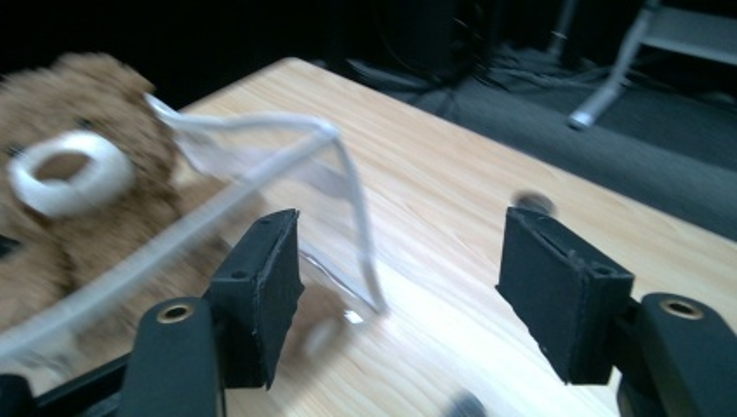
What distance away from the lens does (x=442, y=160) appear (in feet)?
1.742

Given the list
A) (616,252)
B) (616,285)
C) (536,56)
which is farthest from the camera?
(536,56)

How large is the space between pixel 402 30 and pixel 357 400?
1.650 meters

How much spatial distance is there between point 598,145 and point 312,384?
166.0 centimetres

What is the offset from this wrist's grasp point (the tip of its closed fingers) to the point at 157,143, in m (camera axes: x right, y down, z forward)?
(-0.168, -0.056, 0.172)

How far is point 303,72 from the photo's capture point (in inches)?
28.22

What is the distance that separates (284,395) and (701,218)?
5.122 feet

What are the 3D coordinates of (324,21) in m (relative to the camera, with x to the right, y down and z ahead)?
(-0.192, -0.822, 1.659)

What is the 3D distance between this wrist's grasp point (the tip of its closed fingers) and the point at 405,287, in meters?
0.295

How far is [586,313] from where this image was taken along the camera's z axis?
0.228 feet

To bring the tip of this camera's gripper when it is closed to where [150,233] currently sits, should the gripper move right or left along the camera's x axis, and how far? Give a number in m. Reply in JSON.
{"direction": "left", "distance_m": 0.169}

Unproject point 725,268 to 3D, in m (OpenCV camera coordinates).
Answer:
(0.379, 0.064, 0.398)

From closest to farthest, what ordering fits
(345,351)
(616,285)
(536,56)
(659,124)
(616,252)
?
(616,285), (345,351), (616,252), (659,124), (536,56)

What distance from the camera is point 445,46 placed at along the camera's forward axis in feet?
5.365

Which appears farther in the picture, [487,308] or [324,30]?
[324,30]

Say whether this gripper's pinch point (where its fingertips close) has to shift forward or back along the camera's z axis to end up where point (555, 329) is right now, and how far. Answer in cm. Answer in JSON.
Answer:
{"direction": "back", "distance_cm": 3.5}

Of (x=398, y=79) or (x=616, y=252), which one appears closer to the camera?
(x=616, y=252)

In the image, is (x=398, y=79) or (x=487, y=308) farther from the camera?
(x=398, y=79)

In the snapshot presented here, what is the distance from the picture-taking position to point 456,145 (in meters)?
0.554

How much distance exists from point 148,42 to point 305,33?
0.687m

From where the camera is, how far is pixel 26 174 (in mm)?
231

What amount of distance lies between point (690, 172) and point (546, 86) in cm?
73.7

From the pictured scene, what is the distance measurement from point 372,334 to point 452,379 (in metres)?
0.082

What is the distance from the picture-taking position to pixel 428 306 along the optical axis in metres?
0.381

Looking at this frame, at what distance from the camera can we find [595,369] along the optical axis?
0.239 feet

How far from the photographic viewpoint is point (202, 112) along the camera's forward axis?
63.2 centimetres

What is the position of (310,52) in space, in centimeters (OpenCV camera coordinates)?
(-27.3, -73.7, 178.9)
